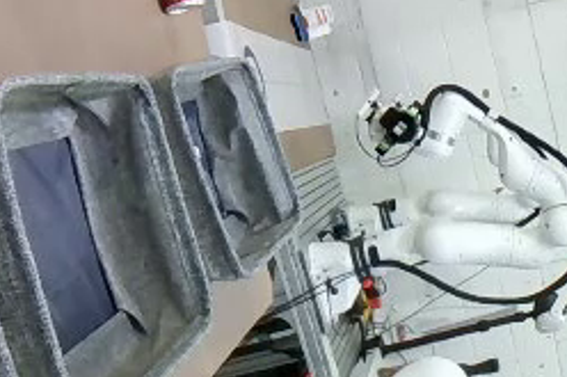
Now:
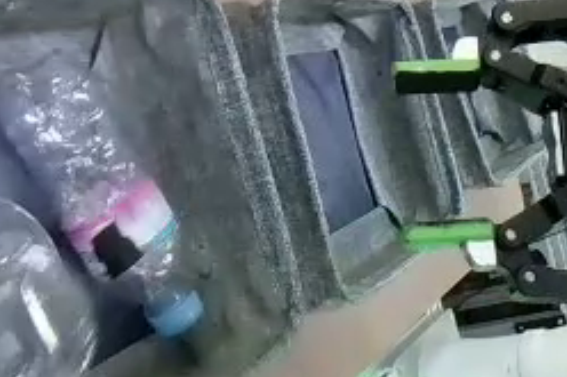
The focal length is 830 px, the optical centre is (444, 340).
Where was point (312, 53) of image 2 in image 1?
[41, 144]
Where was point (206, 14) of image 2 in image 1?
out of view
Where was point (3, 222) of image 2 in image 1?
out of view
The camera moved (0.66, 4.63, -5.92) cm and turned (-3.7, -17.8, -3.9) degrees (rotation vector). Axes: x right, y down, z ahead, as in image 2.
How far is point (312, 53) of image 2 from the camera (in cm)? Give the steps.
Match in image 1: (41, 144)
Lens distortion: too large to triangulate
Estimated depth ≈ 69.3 cm
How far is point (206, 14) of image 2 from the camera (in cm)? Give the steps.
Match in image 1: out of view, so can't triangulate
Estimated depth ≈ 43.4 cm
